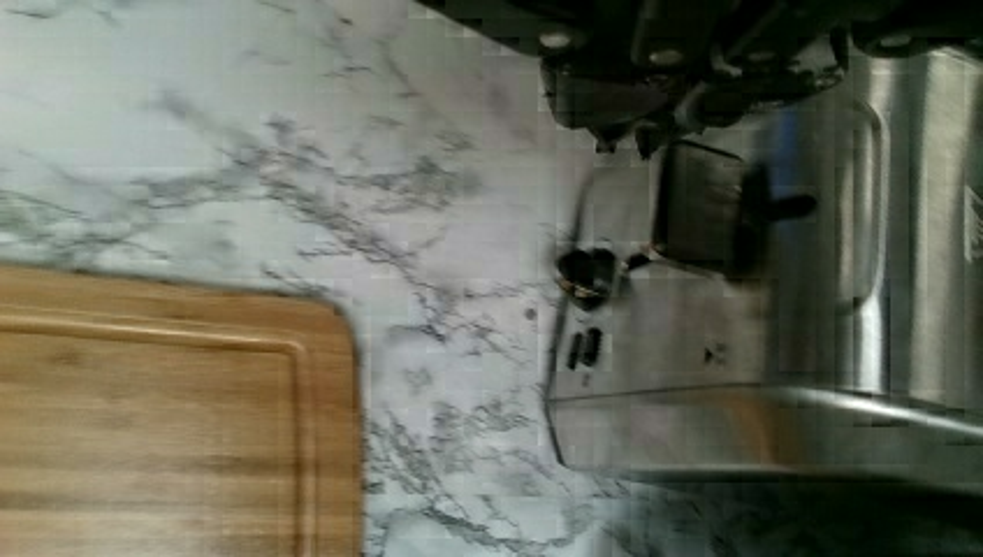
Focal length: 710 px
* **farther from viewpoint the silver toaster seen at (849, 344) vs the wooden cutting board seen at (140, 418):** the wooden cutting board
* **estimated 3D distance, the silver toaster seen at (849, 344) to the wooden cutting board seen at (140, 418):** 25 centimeters
